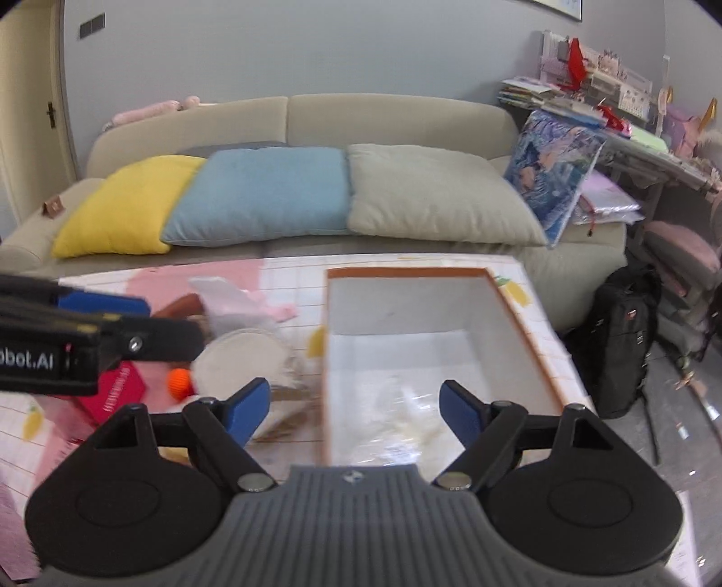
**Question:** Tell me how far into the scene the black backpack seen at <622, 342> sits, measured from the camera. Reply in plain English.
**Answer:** The black backpack seen at <622, 342> lies at roughly 26.9 in from the camera.

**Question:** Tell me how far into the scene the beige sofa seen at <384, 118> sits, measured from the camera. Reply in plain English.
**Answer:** The beige sofa seen at <384, 118> lies at roughly 46.3 in from the camera.

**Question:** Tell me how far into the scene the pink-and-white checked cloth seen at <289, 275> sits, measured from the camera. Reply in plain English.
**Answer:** The pink-and-white checked cloth seen at <289, 275> lies at roughly 23.6 in from the camera.

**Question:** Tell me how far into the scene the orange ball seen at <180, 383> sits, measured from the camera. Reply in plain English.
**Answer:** The orange ball seen at <180, 383> lies at roughly 14.4 in from the camera.

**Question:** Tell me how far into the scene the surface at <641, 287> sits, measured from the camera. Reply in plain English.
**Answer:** The surface at <641, 287> lies at roughly 28.2 in from the camera.

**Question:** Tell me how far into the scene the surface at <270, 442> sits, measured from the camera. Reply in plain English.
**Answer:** The surface at <270, 442> lies at roughly 13.8 in from the camera.

